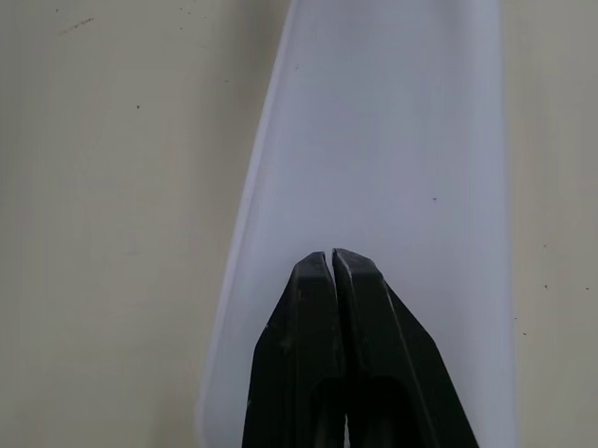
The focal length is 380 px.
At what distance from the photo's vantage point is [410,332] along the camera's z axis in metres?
0.067

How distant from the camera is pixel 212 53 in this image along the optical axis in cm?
15.9

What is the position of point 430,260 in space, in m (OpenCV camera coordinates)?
(0.040, 0.011, 0.113)

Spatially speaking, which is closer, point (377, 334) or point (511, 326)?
point (377, 334)

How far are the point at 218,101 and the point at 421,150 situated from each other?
80 millimetres

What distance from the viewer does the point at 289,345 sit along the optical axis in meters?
0.065

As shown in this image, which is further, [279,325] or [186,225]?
[186,225]

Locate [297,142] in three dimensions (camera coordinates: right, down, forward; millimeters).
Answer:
(-1, -27, 125)

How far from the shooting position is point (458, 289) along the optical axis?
0.369ft

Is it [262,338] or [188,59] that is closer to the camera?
[262,338]

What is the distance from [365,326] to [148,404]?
0.080 m

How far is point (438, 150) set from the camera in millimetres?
128

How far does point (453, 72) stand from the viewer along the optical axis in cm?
14.5

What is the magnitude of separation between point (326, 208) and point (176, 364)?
6.6cm

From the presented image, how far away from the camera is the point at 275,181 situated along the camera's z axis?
0.120m

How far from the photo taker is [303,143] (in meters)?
0.123
